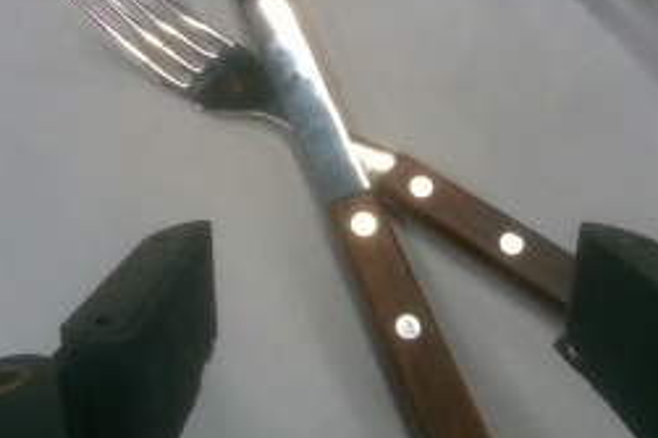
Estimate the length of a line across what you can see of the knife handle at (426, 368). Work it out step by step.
True span ≈ 1.4 cm
Edge pixels: (397, 382), (452, 357)
Span in the image = √((452 - 397)² + (382 - 357)²) = 60 px
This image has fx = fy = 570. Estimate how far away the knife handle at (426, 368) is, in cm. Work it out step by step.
Depth = focal length · true span / span in the image = 570 · 1.4 / 60 = 13.3 cm
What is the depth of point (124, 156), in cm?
16.6
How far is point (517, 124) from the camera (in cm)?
16.3
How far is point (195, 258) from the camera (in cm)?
8.9
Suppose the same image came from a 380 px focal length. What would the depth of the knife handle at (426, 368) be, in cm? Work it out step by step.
Depth = focal length · true span / span in the image = 380 · 1.4 / 60 = 8.9 cm
